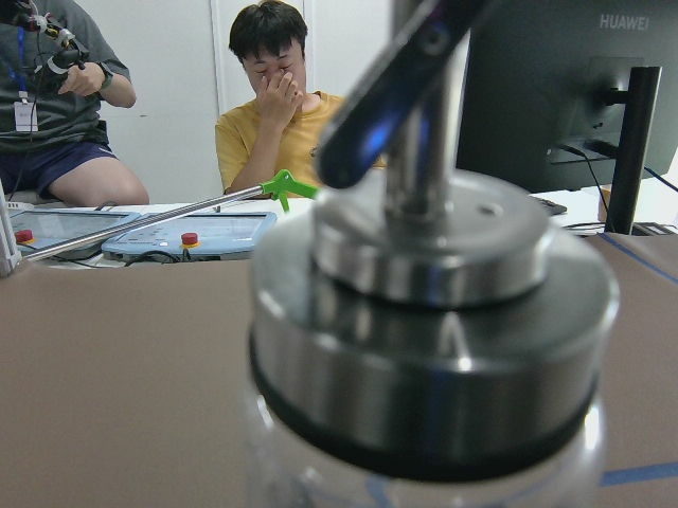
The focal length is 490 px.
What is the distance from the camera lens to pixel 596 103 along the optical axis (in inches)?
31.09

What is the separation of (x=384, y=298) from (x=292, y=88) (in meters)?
1.229

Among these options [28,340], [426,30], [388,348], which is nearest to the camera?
[426,30]

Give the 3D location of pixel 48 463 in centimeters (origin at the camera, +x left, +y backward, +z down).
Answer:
(18.8, -31.4, 13.6)

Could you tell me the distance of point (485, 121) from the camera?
2.399 ft

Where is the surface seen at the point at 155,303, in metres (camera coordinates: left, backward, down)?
(0.198, -0.524, 0.054)

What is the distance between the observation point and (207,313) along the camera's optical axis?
0.502 m

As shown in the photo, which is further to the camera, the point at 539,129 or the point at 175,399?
the point at 539,129

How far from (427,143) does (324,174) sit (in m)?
0.051

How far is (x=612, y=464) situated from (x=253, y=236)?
0.735 m

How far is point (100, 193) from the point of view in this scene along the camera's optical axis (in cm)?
137.4

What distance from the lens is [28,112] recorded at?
1457mm

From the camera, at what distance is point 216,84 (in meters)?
2.296

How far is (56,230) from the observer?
100.2cm

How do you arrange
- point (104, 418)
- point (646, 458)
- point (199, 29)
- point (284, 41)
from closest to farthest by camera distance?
point (646, 458)
point (104, 418)
point (284, 41)
point (199, 29)

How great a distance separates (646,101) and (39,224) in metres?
1.143

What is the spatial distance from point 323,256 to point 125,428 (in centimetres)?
23.2

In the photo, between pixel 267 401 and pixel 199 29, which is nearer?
pixel 267 401

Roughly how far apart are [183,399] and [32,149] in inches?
55.25

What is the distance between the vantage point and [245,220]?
103.6cm

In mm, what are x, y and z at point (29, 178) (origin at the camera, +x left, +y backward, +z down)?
(935, -1468, -223)

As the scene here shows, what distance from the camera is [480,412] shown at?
0.184 metres

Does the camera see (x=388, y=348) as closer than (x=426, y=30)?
No
